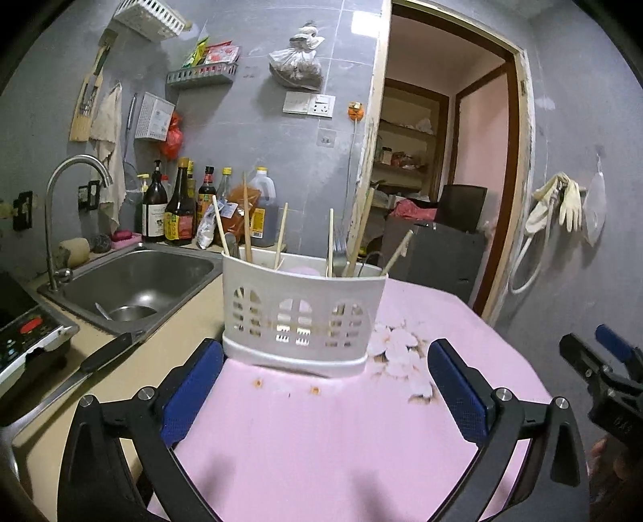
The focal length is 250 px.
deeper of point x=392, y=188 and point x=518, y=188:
Point x=392, y=188
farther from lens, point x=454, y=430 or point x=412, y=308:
Point x=412, y=308
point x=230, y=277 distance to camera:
25.3 cm
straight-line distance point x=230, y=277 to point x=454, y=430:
30.0 cm
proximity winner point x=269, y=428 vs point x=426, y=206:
Point x=269, y=428
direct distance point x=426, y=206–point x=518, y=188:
110.6 cm
